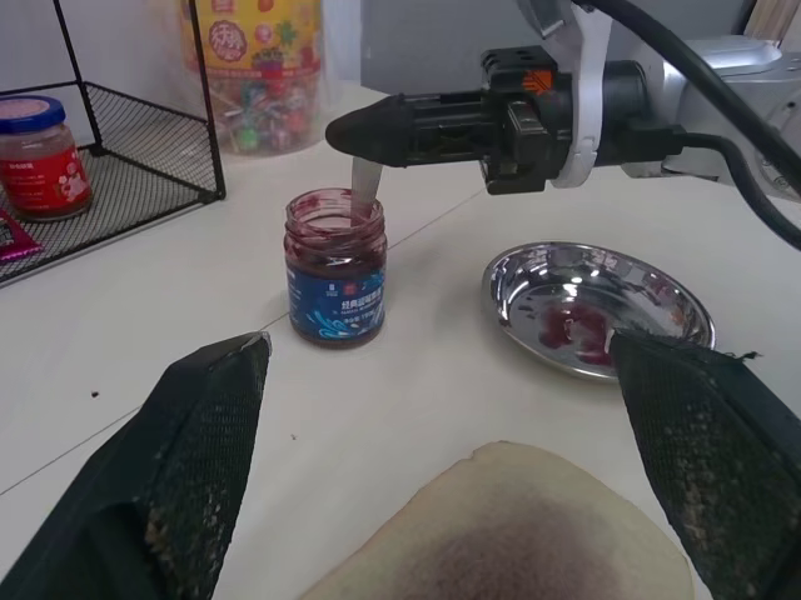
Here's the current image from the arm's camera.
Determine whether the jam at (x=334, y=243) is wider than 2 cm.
yes
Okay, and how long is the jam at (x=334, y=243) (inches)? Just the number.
3.6
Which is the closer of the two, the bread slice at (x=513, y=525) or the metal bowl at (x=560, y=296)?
bread slice
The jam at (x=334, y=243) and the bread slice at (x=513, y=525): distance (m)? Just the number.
0.154
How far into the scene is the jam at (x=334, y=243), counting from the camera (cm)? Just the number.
25.3
